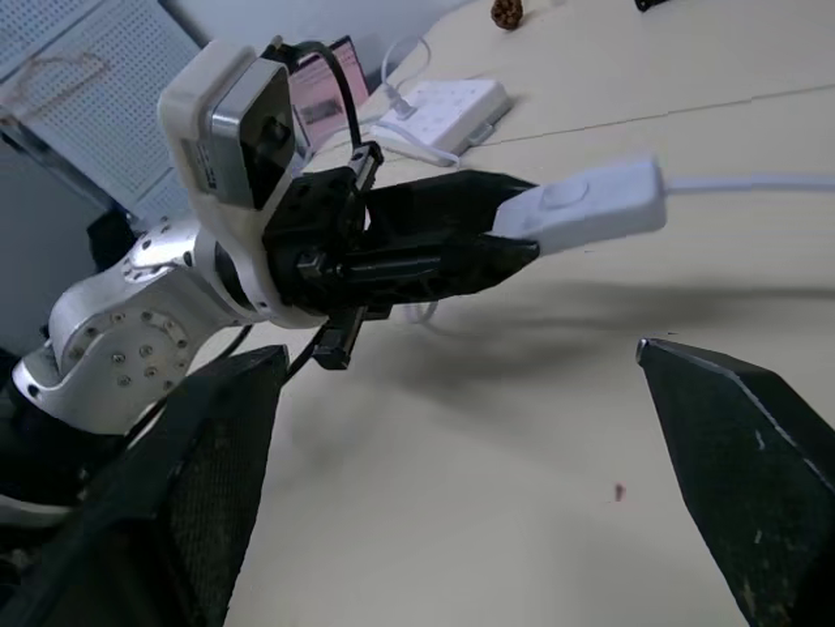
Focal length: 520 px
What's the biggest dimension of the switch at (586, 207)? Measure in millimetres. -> 56 mm
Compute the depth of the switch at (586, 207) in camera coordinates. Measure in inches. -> 6.5 in
